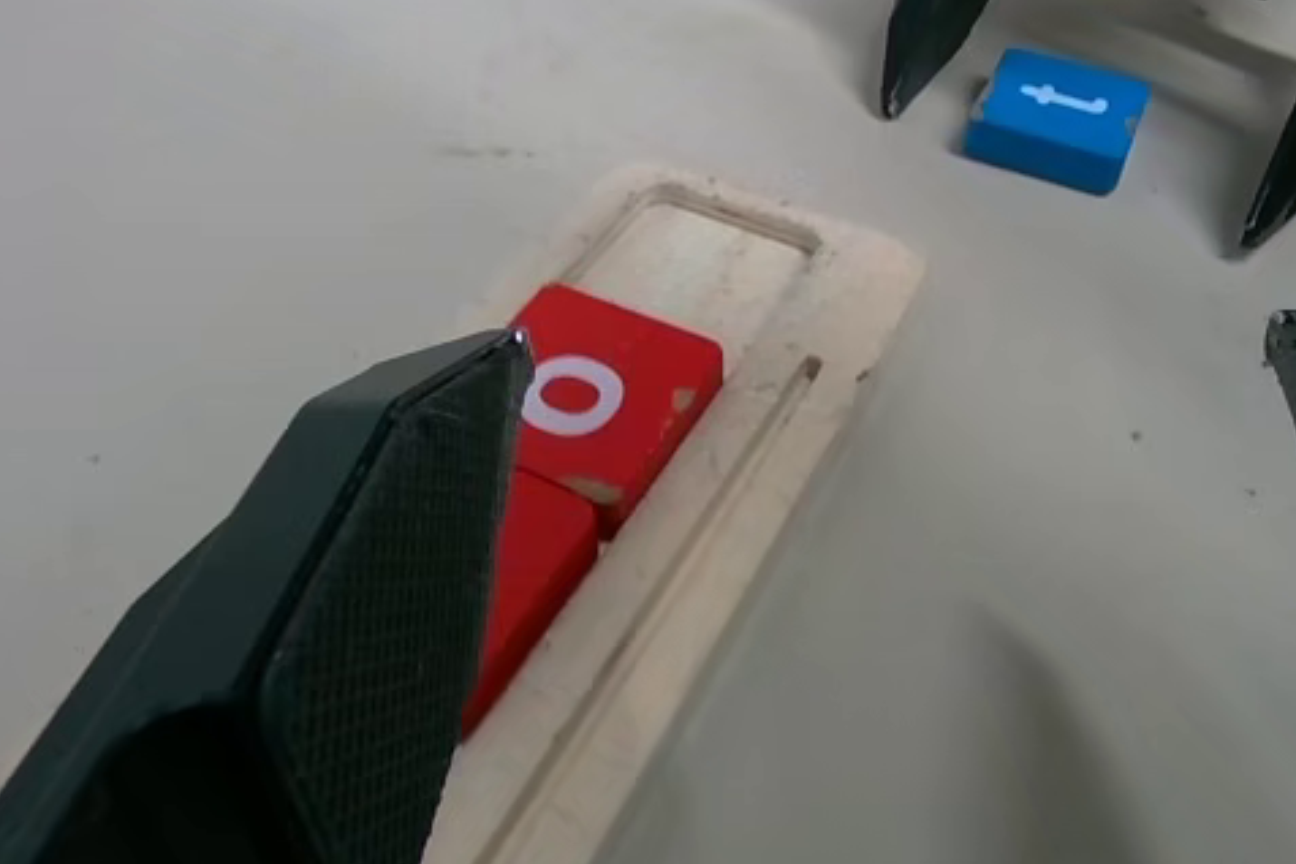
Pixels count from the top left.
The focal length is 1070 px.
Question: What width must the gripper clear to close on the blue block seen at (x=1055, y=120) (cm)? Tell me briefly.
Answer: Just about 3.1 centimetres.

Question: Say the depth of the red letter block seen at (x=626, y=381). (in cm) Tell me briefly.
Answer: About 15.6 centimetres.

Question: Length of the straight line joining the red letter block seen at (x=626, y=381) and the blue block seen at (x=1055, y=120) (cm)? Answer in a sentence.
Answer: I get 10.5 centimetres.

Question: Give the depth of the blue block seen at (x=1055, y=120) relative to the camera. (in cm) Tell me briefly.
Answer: Approximately 21.2 centimetres.

